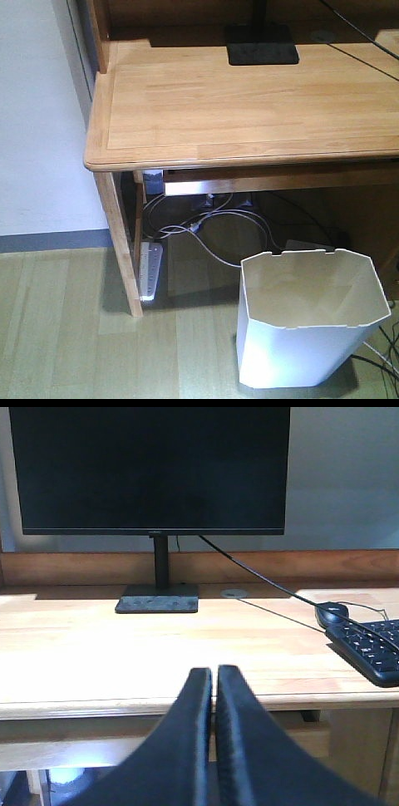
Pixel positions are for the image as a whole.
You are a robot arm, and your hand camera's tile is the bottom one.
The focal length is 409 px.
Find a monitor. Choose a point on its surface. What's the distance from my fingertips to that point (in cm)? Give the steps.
Where the fingertips would meet: at (216, 695), depth ≈ 12.0 cm
Monitor: at (151, 469), depth ≈ 83.0 cm
Ahead = object depth - fingertip depth = 83.0 - 12.0 = 71.0 cm
Right of the fingertips ≈ -13.0 cm
Down from the fingertips ≈ -28.0 cm
Straight-line distance = √(ahead² + right² + down²) = √(71.0² + (-13.0)² + (-28.0)²) = 77.4 cm
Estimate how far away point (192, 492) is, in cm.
85.2
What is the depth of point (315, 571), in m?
1.073
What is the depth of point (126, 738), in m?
0.584
